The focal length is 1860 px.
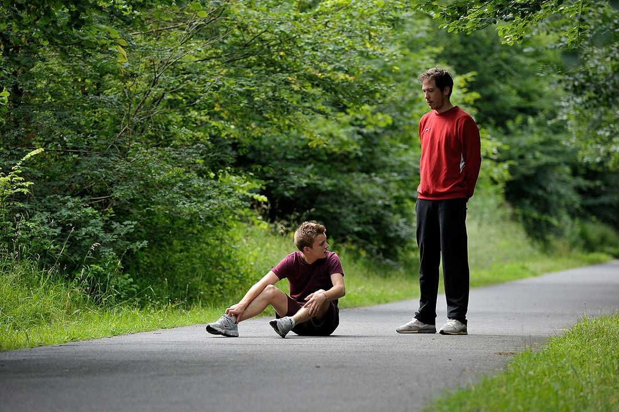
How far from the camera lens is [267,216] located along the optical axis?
40.4 metres

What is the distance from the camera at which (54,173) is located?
23.4 m

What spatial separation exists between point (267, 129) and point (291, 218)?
32.3 ft

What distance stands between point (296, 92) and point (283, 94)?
4.15 ft

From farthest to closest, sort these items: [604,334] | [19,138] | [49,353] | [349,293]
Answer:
[349,293] > [19,138] > [604,334] > [49,353]

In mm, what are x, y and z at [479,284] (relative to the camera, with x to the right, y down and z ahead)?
(3951, 1826, 43125)

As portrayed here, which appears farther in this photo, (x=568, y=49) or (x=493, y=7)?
(x=568, y=49)

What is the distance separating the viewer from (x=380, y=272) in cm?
4050

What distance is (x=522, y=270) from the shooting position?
5541 cm

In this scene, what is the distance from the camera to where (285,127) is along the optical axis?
94.2ft

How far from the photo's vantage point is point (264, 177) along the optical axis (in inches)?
1443

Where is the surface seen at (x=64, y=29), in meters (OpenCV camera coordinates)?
(-2.19, -1.58, 16.67)

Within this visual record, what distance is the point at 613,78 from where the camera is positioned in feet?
120

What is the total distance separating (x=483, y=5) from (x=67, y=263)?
7.06 meters

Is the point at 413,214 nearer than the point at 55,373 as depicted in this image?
No

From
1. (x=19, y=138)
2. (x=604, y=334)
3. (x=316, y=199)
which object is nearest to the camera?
(x=604, y=334)

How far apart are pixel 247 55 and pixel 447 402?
17408 millimetres

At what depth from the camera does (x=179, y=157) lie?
2469 centimetres

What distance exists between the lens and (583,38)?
69.6 feet

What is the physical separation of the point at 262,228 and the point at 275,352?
17.8 metres

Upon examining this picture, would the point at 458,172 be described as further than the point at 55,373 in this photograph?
Yes

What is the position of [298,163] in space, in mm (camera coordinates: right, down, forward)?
(-214, -852, 37625)

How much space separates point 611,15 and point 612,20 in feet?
0.81
